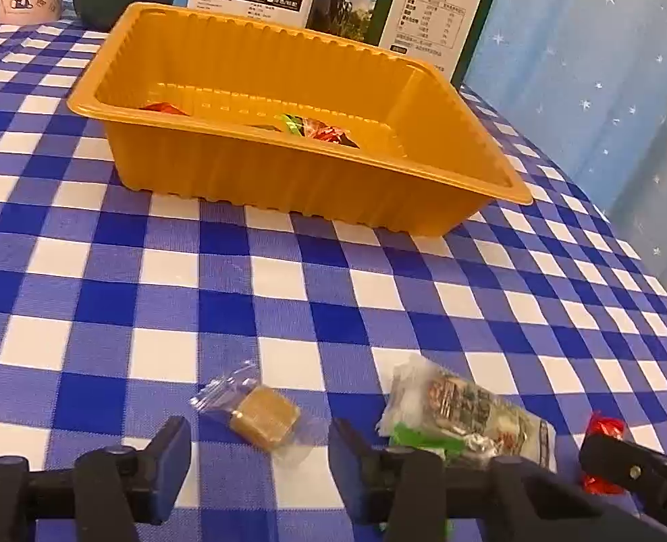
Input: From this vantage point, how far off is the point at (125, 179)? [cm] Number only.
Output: 26.8
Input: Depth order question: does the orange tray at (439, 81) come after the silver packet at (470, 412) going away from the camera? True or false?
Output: true
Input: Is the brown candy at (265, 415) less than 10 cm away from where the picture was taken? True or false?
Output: false
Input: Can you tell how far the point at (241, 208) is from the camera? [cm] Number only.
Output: 29.3
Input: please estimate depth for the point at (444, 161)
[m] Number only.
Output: 0.373
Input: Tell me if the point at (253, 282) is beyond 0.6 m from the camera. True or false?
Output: false
